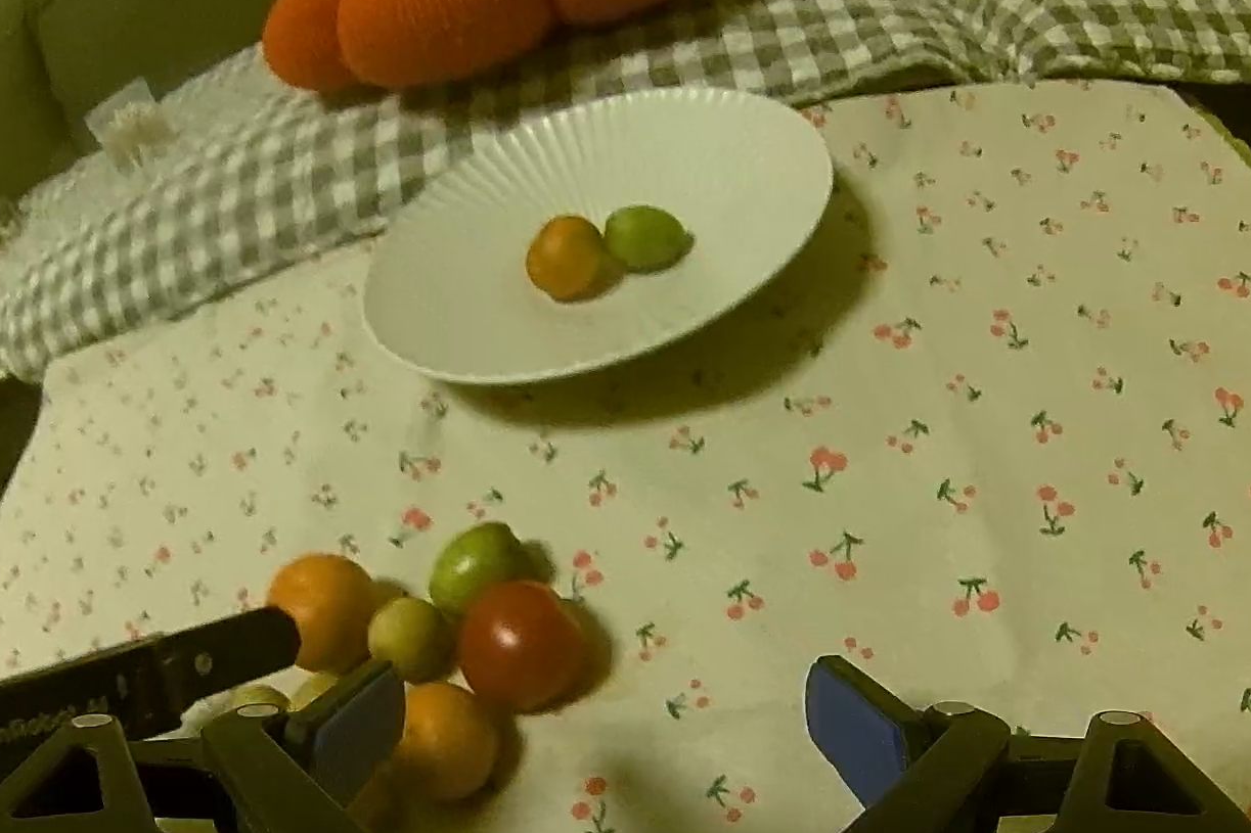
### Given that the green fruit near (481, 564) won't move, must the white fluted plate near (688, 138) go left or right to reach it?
Left

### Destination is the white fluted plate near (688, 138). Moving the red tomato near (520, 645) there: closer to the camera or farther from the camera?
Farther

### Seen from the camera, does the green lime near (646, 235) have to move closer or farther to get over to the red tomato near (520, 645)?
Closer

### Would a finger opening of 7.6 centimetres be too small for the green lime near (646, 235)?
No

